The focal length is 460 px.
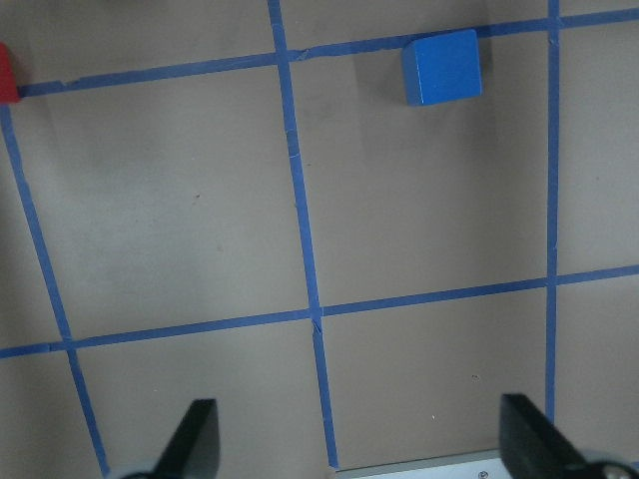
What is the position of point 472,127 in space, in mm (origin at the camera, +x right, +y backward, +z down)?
(134, -421, -100)

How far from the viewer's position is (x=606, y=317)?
1.567 feet

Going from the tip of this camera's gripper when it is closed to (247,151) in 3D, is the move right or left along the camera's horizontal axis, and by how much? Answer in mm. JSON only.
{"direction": "left", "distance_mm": 82}

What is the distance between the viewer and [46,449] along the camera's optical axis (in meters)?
0.487

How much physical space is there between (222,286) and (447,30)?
0.312m

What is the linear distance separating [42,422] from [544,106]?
589 millimetres

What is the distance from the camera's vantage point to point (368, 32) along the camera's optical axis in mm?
397

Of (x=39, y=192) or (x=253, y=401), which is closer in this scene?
(x=39, y=192)

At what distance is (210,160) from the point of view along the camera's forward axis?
41.8cm

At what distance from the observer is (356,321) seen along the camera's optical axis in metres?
0.466

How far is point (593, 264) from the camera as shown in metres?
0.461

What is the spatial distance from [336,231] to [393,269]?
0.069 m

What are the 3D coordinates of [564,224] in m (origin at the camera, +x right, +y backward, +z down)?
(0.233, -0.449, -0.012)

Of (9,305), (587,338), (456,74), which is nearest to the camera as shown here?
(456,74)

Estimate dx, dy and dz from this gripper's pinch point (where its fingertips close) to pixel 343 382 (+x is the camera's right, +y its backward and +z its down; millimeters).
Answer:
(8, -323, 93)

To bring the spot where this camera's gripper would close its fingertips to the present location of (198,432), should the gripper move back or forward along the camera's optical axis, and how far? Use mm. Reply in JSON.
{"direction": "back", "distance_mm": 36}

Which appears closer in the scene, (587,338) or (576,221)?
(576,221)

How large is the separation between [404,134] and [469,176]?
7.4cm

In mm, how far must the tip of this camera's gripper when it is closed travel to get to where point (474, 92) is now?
289

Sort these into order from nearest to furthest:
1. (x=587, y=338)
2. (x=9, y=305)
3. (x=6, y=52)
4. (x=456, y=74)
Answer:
1. (x=456, y=74)
2. (x=6, y=52)
3. (x=9, y=305)
4. (x=587, y=338)

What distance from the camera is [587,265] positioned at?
461 millimetres

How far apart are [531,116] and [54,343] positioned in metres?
0.507

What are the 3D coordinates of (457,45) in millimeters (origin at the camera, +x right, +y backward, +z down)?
(102, -356, -148)

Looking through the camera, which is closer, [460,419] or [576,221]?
[576,221]

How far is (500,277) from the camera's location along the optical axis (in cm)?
46.1

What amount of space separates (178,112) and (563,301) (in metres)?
0.417

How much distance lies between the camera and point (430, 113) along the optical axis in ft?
1.366
